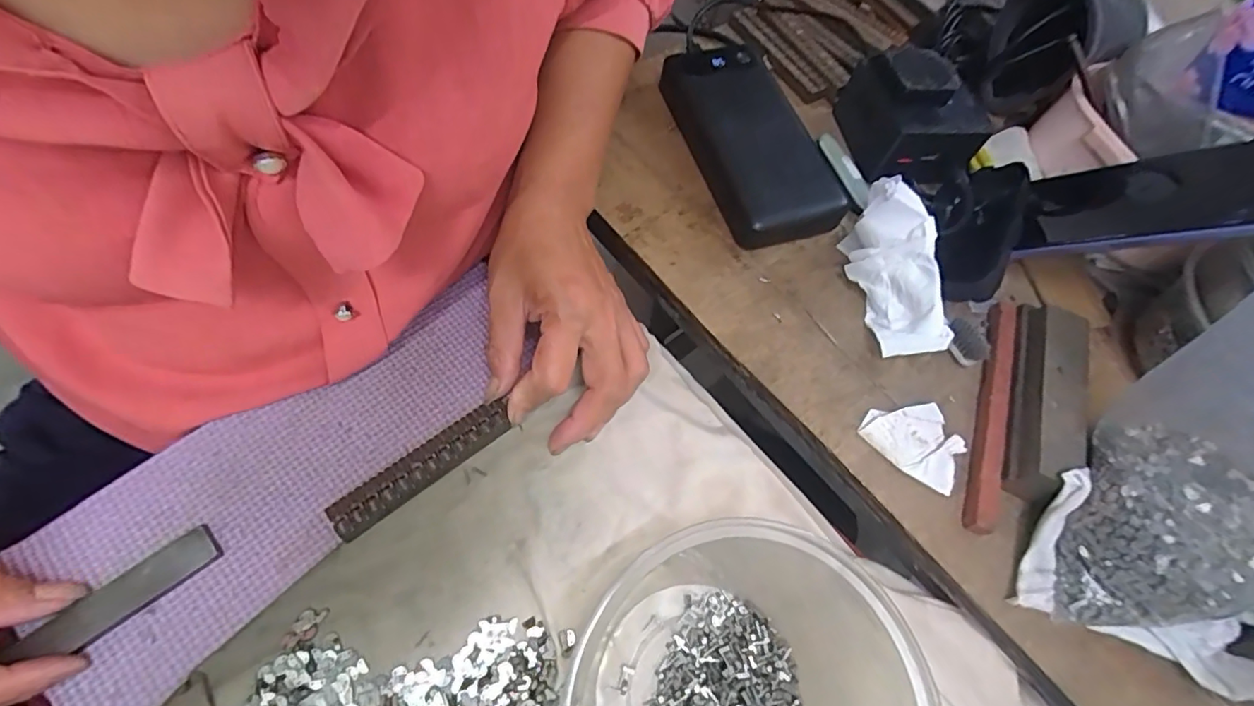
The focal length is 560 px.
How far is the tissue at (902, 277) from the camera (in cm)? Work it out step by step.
Opposite edges: (880, 179), (909, 355)
Actual size ≈ 10.4 cm
Size in pixels = √((909 − 880)² + (355 − 179)²) = 178 px
Depth = focal length × actual size ÷ size in pixels = 560 × 10.4 ÷ 178 = 32.7 cm
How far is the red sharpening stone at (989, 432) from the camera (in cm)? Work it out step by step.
Opposite edges: (1008, 301), (977, 534)
Actual size ≈ 13.3 cm
Size in pixels = √((1008 − 977)² + (534 − 301)²) = 235 px
Depth = focal length × actual size ÷ size in pixels = 560 × 13.3 ÷ 235 = 31.7 cm
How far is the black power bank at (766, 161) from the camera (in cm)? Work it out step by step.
Opposite edges: (704, 50), (800, 240)
Actual size ≈ 14.2 cm
Size in pixels = √((800 − 704)² + (240 − 50)²) = 213 px
Depth = focal length × actual size ÷ size in pixels = 560 × 14.2 ÷ 213 = 37.3 cm
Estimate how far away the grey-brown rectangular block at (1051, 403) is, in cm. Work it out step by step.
Opposite edges: (1058, 307), (1040, 501)
Actual size ≈ 10.8 cm
Size in pixels = √((1058 − 1040)² + (501 − 307)²) = 195 px
Depth = focal length × actual size ÷ size in pixels = 560 × 10.8 ÷ 195 = 31.0 cm
